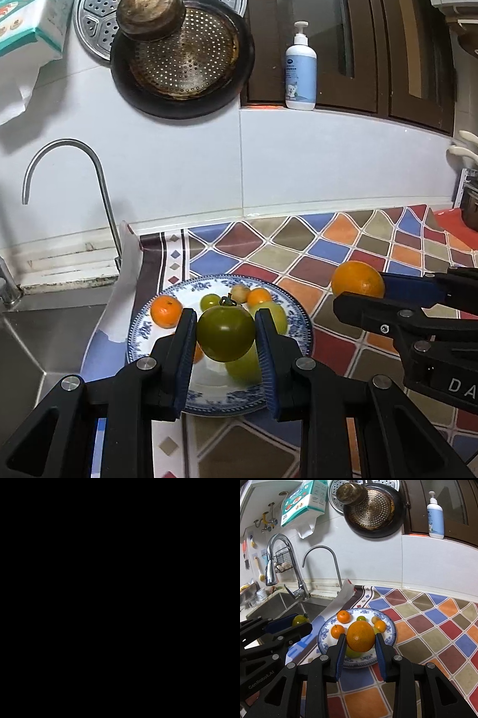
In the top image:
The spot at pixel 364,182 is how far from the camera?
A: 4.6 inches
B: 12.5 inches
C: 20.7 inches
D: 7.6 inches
C
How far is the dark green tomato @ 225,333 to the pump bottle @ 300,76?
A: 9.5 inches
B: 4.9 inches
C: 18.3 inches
C
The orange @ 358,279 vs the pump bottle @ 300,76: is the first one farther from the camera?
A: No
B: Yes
A
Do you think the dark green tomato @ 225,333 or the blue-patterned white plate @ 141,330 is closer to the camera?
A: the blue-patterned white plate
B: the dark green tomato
B
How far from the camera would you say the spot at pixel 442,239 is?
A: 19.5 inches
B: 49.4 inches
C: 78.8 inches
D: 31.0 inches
A
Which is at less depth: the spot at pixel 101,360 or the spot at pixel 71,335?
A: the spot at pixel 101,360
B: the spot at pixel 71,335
A
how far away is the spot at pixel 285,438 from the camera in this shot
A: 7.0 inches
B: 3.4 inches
A
